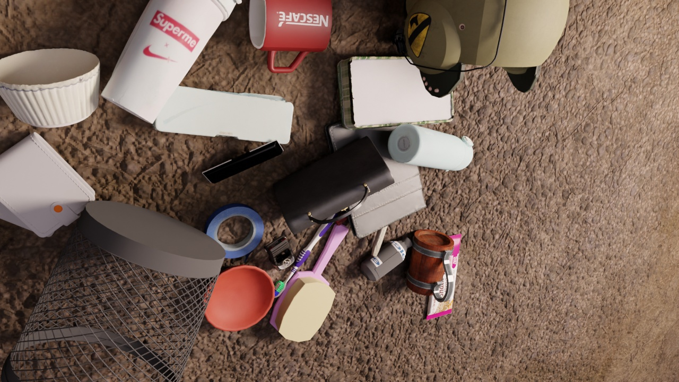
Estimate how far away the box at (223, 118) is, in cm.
70.9
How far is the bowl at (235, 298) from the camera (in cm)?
82.0
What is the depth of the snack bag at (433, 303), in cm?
105.1
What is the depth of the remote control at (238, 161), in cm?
73.7
